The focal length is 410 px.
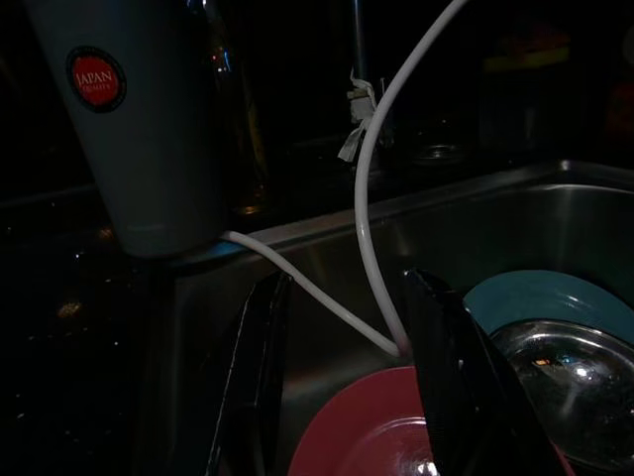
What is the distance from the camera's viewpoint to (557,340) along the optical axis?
1.347ft

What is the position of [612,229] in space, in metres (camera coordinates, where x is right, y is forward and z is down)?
(0.345, 0.468, -0.006)

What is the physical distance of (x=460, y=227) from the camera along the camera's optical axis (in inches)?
19.09

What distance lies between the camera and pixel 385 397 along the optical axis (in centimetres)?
33.2

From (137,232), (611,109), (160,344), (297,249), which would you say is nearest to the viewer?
(160,344)

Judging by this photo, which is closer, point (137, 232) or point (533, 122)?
point (137, 232)

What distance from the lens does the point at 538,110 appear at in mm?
513

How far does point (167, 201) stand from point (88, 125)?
0.273ft

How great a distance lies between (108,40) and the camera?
0.967 ft

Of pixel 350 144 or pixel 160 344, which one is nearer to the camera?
pixel 160 344

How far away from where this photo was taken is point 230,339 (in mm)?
78

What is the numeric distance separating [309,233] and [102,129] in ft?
0.71

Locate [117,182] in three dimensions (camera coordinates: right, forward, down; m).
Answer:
(-0.168, 0.341, -0.044)

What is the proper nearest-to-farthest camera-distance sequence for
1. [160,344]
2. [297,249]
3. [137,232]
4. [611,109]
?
[160,344]
[137,232]
[297,249]
[611,109]

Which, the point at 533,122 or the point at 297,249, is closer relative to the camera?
the point at 297,249

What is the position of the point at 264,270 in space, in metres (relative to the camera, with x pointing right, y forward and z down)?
(-0.055, 0.422, 0.036)

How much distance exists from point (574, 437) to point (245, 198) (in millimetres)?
388

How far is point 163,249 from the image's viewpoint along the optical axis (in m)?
0.37

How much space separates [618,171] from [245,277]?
0.45 m

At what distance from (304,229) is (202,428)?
0.38 meters

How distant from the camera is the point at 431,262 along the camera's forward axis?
0.49m

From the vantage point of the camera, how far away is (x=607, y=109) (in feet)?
1.67
